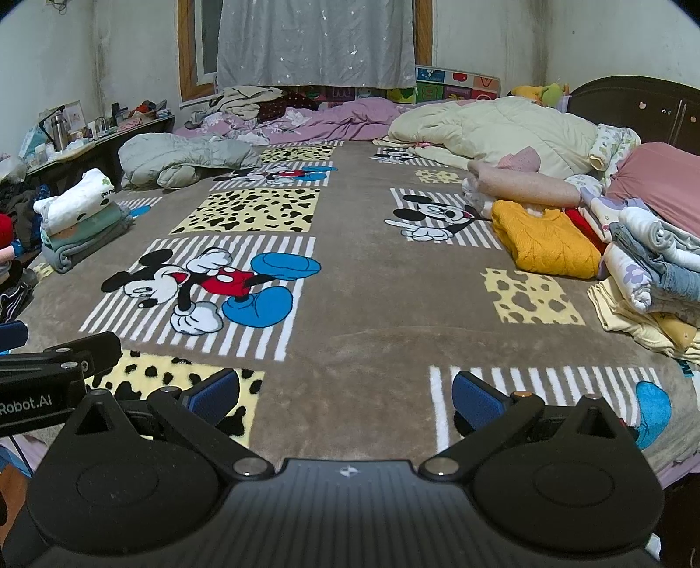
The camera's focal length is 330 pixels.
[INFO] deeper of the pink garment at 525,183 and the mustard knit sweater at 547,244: pink garment
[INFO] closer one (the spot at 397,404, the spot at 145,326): spot at 397,404
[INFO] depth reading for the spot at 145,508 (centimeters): 4
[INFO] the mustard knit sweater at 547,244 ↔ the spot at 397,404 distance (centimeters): 38
